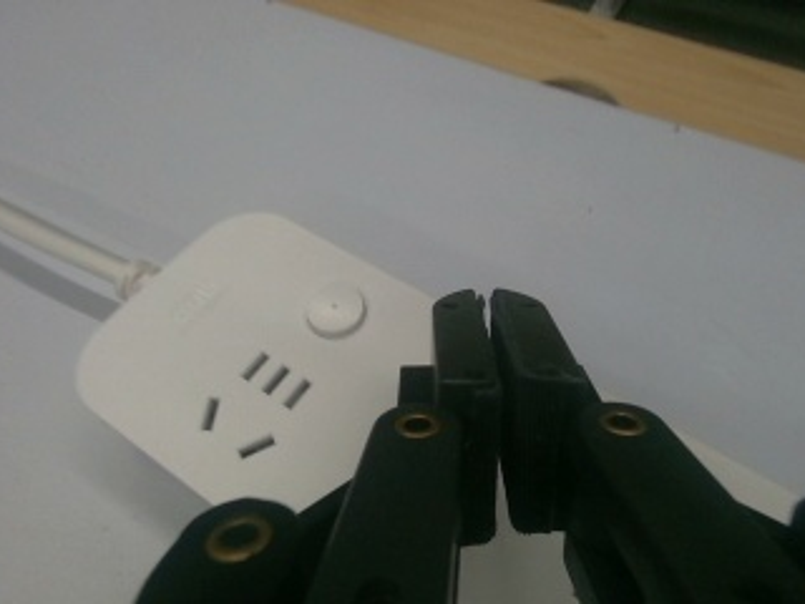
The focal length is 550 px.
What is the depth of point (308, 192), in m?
0.200
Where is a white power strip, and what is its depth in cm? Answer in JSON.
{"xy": [237, 371], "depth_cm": 12.6}
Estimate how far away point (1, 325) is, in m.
0.167
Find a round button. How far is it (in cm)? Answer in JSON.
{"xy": [338, 303], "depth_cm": 13.5}
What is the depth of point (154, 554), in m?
0.133
